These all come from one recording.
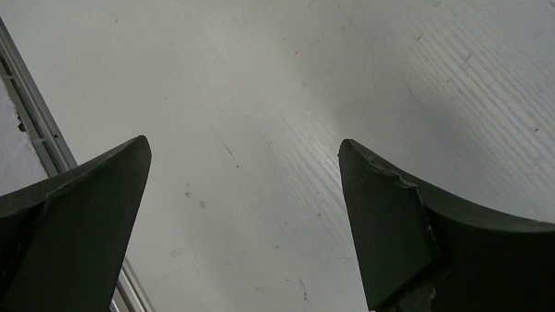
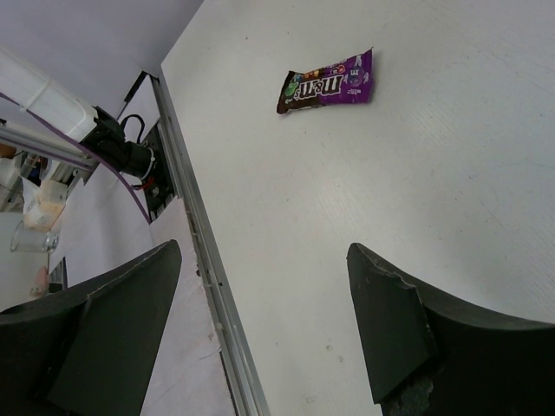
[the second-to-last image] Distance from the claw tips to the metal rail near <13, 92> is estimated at 392 mm.
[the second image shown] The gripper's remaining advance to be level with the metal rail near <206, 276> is 156 mm.
